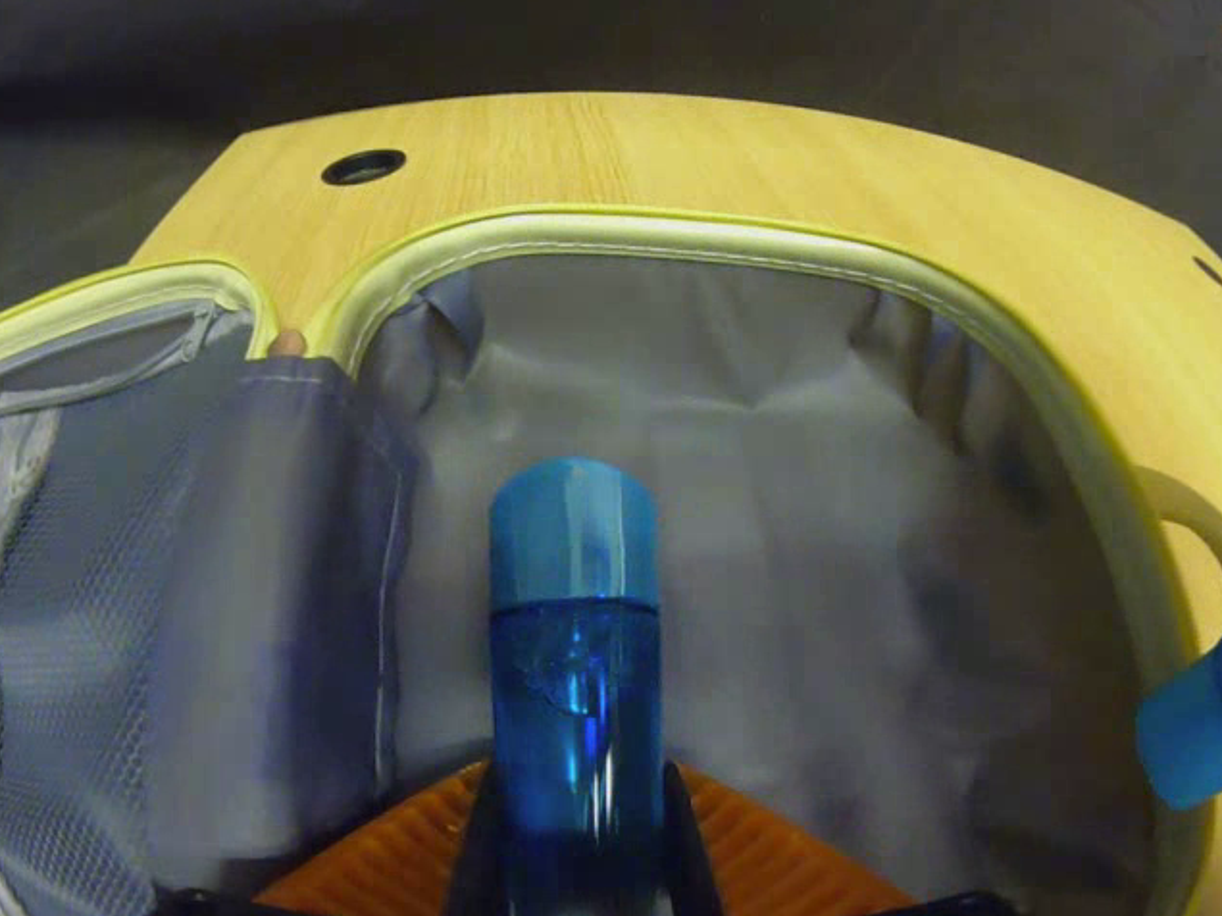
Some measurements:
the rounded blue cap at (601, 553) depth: 5.7 in
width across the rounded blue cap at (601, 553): 1.6 in
